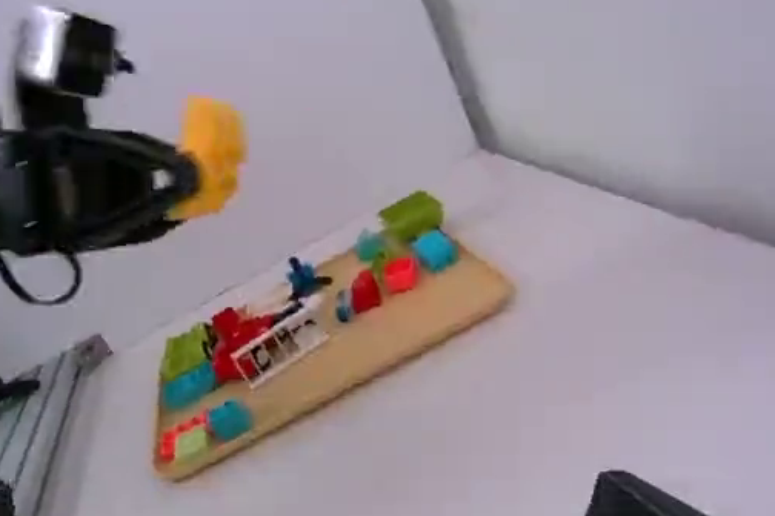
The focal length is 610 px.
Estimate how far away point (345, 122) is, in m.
0.849
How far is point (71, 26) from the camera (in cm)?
31.4
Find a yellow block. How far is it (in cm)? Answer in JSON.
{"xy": [214, 143], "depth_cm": 31.5}
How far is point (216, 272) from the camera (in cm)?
88.9
